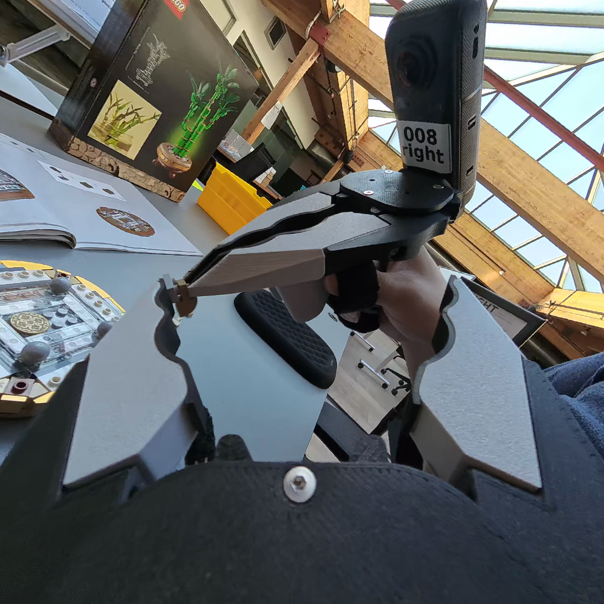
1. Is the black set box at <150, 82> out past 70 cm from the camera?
no
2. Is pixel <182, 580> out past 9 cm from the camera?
no
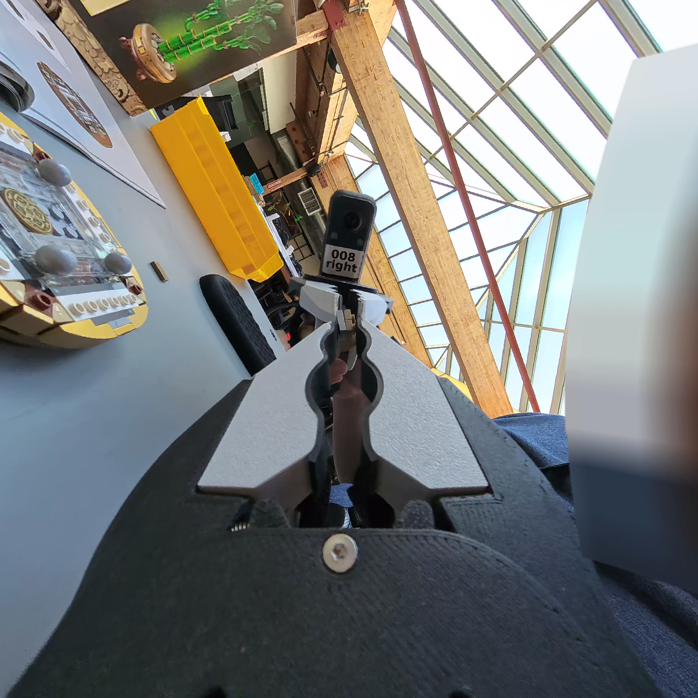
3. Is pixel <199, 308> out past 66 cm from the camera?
no
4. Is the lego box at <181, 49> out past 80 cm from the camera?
no
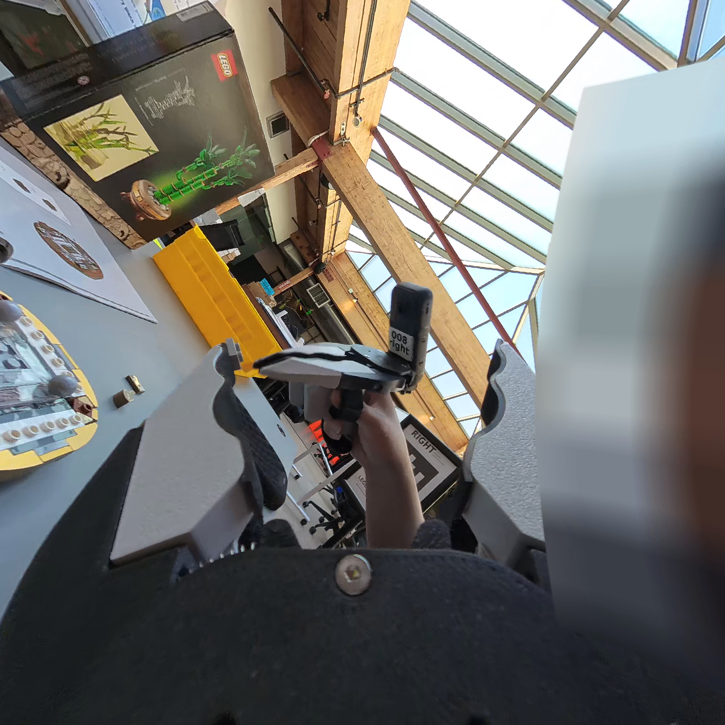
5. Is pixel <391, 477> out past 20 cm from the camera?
yes
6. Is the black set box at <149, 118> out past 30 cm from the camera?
yes
